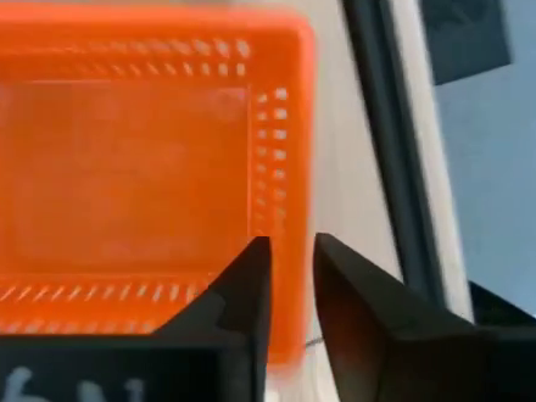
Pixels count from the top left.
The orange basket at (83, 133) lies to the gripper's left.
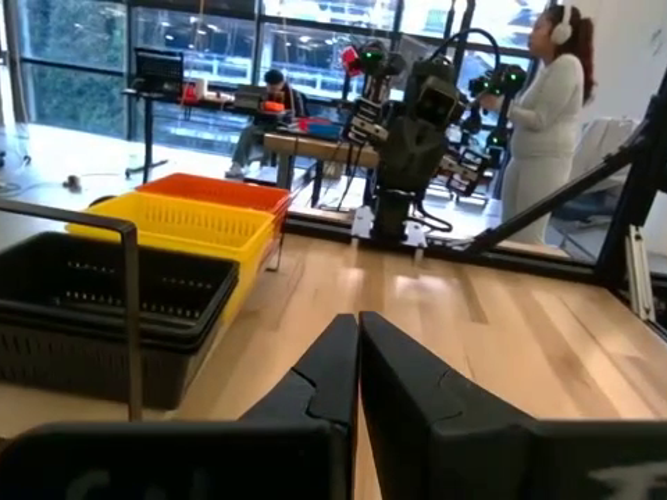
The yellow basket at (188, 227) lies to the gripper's left.
